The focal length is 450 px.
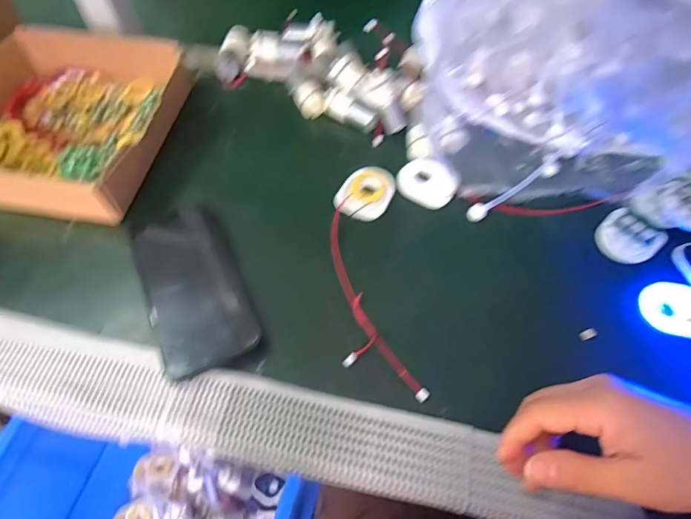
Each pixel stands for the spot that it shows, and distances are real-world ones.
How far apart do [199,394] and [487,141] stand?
1.203ft

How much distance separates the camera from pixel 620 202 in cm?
43.7

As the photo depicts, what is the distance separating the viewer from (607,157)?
0.456 meters

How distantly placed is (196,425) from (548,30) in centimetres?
45.8

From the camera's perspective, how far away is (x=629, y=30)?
1.309ft

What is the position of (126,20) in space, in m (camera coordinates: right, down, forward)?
(-0.267, -0.292, 0.543)

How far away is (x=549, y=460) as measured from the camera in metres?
0.262

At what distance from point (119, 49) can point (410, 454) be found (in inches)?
20.86

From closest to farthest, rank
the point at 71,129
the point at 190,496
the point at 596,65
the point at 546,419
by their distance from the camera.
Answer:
the point at 546,419
the point at 596,65
the point at 71,129
the point at 190,496

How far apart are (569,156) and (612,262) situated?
11.7 centimetres

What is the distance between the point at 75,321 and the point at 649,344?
475 millimetres

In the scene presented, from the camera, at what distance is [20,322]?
370 millimetres

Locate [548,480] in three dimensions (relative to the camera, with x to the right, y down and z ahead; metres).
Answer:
(0.118, 0.128, 0.258)

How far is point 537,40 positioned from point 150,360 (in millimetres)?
450

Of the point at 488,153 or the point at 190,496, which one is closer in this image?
the point at 488,153

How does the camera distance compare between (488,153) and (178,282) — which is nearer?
(178,282)

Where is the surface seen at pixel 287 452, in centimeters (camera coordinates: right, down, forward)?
(-4.2, 14.0, 32.3)

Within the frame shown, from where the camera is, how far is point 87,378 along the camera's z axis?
343 mm

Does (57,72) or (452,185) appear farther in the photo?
(57,72)

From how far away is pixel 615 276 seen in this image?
406 mm

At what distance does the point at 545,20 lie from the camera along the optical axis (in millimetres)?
410

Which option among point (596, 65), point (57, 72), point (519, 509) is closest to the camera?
point (519, 509)

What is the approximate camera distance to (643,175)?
447 mm
